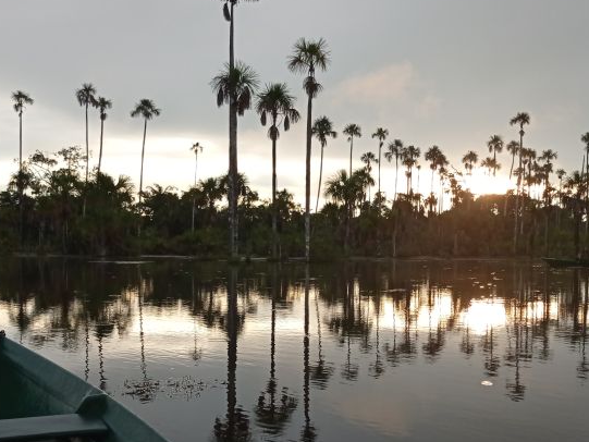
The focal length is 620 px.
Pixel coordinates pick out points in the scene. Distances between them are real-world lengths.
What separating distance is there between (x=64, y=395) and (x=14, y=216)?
8194 cm

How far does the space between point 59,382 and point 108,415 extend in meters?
1.22

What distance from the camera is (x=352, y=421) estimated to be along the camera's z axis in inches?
289

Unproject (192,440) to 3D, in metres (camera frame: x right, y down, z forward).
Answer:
(-1.10, 2.36, 6.51)

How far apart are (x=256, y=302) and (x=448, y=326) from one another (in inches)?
298

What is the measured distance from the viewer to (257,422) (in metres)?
7.22

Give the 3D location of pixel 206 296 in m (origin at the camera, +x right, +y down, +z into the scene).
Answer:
(-3.27, 2.82, 22.78)

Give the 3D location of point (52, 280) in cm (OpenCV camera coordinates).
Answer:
(-1191, 295, 3052)

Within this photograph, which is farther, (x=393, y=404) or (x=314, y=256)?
(x=314, y=256)

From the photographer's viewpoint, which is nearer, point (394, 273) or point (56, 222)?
point (394, 273)

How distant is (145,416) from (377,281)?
1082 inches

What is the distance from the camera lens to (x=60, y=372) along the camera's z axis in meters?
5.18

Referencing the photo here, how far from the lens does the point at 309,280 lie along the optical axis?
3350cm

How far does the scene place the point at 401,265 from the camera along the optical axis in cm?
5975

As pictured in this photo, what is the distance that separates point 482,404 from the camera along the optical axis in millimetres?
8145

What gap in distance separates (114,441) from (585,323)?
15.7 meters

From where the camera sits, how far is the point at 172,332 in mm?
14052

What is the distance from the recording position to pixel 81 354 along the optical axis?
11.2m

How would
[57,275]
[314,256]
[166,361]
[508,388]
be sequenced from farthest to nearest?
[314,256]
[57,275]
[166,361]
[508,388]

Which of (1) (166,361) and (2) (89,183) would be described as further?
(2) (89,183)

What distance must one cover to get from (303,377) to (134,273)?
28.2 metres

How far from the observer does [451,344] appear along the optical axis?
1302 cm

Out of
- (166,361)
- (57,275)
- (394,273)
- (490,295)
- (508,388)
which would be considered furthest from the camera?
(394,273)
